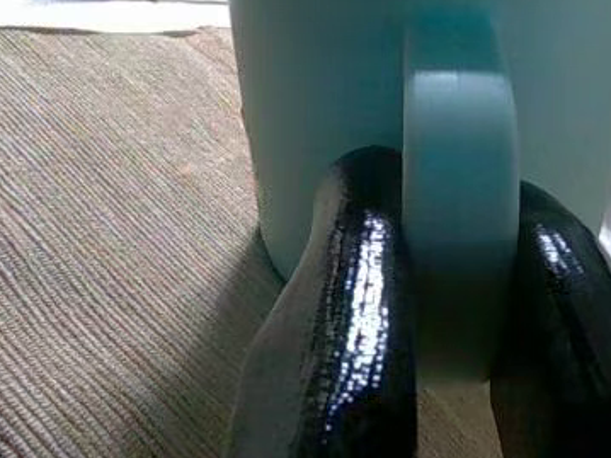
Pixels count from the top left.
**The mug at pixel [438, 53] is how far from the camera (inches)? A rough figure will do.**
3

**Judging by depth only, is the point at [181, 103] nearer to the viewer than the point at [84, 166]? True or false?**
False

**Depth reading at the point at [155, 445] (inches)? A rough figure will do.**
4

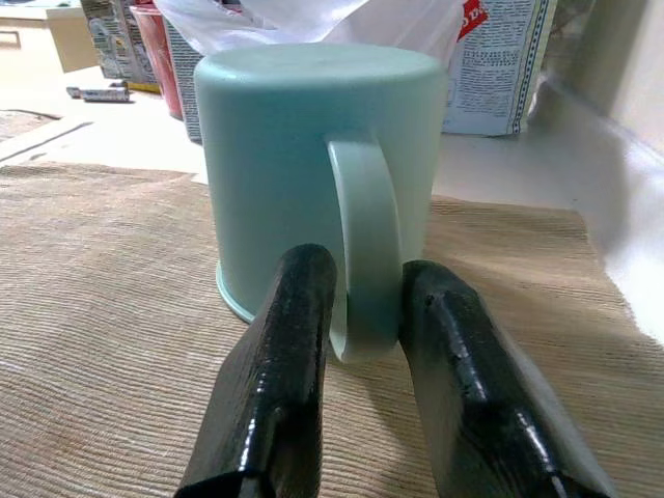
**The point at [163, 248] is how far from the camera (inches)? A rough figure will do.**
7

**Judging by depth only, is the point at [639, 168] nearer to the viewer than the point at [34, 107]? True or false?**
True

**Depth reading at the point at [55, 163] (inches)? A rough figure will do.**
11

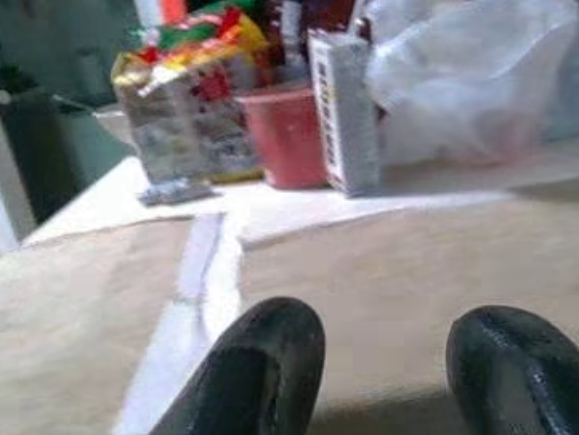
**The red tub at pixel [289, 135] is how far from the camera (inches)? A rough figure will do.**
22

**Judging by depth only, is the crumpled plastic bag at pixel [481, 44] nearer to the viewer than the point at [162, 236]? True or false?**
True

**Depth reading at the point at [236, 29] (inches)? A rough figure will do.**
25

